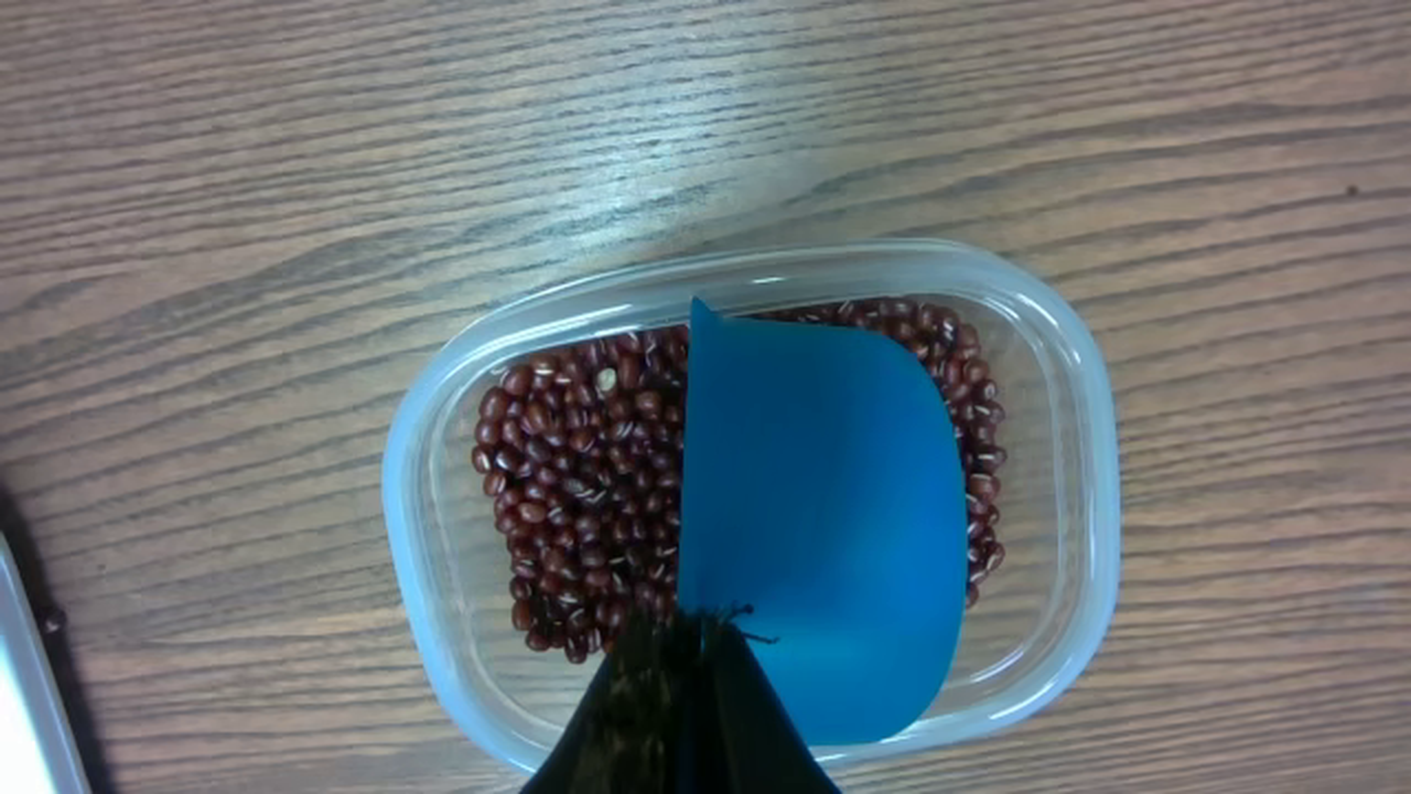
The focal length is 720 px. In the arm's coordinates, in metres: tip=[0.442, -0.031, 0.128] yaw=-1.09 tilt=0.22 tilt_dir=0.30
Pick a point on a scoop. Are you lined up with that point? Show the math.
Scoop: at (825, 484)
Where the gripper would land: (685, 447)
Offset right in the picture ≈ 0.020 m
Offset up in the picture ≈ 0.018 m, after correcting for the viewing angle (in raw pixels, the point is below the landing spot)
Picture right, in the arm's axes = (cos(yaw), sin(yaw)) = (cos(-1.09), sin(-1.09)) = (0.462, -0.887)
Picture up, in the arm's axes = (-sin(yaw), cos(yaw)) = (0.887, 0.462)
Move = offset right × picture right + offset up × picture up = 0.020 × (0.462, -0.887) + 0.018 × (0.887, 0.462) = (0.025, -0.009) m
New position = tip + move = (0.442, -0.031) + (0.025, -0.009) = (0.467, -0.040) m
Length of the move = √(0.025² + (-0.009)²) = 0.027 m
Lined up (within 0.02 m)? 0.027 ≥ 0.02, so no
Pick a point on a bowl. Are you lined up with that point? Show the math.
Bowl: at (953, 274)
Where the gripper would land: (685, 447)
Offset right in the picture ≈ 0.055 m
Offset up in the picture ≈ 0.048 m
Picture right, in the arm's axes = (cos(yaw), sin(yaw)) = (cos(-1.09), sin(-1.09)) = (0.462, -0.887)
Picture up, in the arm's axes = (-sin(yaw), cos(yaw)) = (0.887, 0.462)
Move = offset right × picture right + offset up × picture up = 0.055 × (0.462, -0.887) + 0.048 × (0.887, 0.462) = (0.068, -0.027) m
New position = tip + move = (0.442, -0.031) + (0.068, -0.027) = (0.510, -0.058) m
Length of the move = √(0.068² + (-0.027)²) = 0.073 m
Lined up (within 0.02 m)? 0.073 ≥ 0.02, so no
